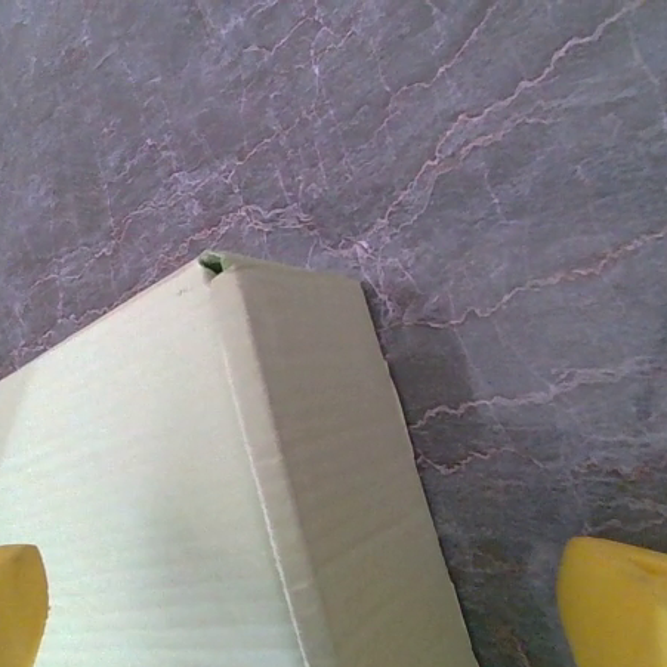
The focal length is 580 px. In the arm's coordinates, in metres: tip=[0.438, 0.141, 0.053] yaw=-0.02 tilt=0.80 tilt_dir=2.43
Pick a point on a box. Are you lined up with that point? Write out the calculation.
Box: pixel (144, 503)
Spot straight below the gripper: (299, 567)
Offset right in the image ≈ -0.026 m
Offset up in the image ≈ 0.008 m
Image right, in the arm's axes = (cos(yaw), sin(yaw)) = (cos(-0.02), sin(-0.02)) = (1.000, -0.020)
Image up, in the arm's axes = (-sin(yaw), cos(yaw)) = (0.020, 1.000)
Move = offset right * image right + offset up * image up = -0.026 * (1.000, -0.020) + 0.008 * (0.020, 1.000) = (-0.026, 0.009) m
Goal = tip + move = (0.438, 0.141) + (-0.026, 0.009) = (0.412, 0.150) m
Length of the move = sqrt((-0.026)^2 + 0.009^2) = 0.028 m
Lined up (within 0.02 m)? 0.028 >= 0.02, so no
